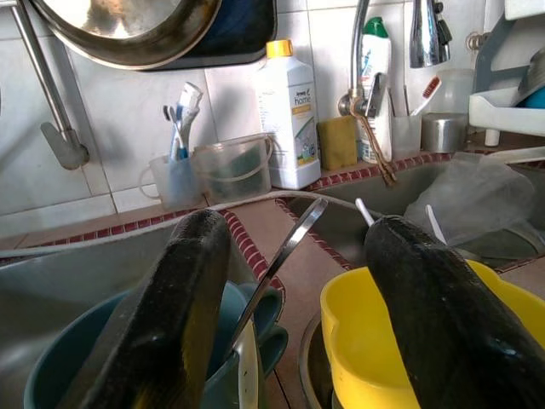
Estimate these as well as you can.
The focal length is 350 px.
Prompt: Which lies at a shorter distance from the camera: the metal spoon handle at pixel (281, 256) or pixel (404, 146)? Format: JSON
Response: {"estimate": "metal spoon handle at pixel (281, 256)"}

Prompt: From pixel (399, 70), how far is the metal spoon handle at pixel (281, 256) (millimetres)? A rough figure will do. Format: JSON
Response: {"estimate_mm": 660}

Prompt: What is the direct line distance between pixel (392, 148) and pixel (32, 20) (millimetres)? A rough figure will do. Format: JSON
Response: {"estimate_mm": 603}

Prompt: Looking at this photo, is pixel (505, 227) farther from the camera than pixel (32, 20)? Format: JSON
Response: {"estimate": true}

